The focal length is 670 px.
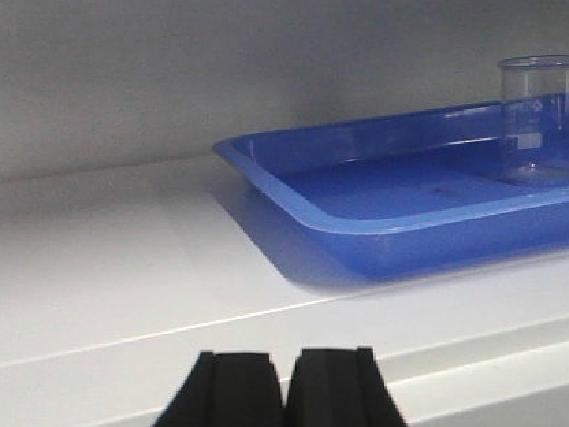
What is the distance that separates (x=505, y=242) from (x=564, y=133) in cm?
14.9

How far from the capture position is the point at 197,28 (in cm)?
59.4

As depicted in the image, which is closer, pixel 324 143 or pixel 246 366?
pixel 246 366

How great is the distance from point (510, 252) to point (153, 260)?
180 millimetres

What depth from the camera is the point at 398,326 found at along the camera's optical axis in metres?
0.263

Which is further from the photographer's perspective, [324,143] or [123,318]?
[324,143]

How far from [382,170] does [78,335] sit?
10.90 inches

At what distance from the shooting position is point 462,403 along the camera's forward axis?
0.221 m

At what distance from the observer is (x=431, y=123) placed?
54.7 centimetres

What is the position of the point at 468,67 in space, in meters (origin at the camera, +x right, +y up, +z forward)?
(0.184, 0.146, 0.681)

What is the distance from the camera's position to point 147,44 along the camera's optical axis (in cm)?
58.5

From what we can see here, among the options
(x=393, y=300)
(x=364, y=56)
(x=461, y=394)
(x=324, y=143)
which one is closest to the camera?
(x=461, y=394)

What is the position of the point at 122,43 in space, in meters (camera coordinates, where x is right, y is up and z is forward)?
(-0.138, 0.145, 0.579)

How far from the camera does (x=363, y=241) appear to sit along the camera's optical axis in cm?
28.1

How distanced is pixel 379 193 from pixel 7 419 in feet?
0.902

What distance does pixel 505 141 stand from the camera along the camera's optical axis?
43.6cm

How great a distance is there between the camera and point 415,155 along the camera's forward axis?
531 mm

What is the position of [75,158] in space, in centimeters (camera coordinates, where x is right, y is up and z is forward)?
(-18.2, 4.8, 59.1)

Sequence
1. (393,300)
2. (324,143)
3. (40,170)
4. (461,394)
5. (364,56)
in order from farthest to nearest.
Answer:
(364,56) → (40,170) → (324,143) → (393,300) → (461,394)

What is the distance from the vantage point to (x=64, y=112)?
57.9cm

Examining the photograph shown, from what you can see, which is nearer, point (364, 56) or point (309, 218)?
point (309, 218)

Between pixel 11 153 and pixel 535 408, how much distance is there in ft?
1.587

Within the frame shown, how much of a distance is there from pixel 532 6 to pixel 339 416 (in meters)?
0.682
